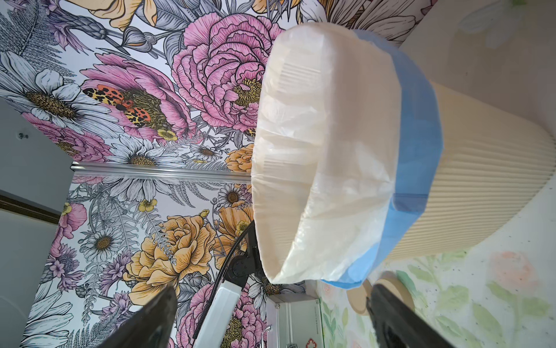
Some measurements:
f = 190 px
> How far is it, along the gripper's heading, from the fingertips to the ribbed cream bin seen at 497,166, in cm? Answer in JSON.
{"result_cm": 11.8}
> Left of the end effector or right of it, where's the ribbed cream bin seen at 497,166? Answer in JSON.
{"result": "right"}
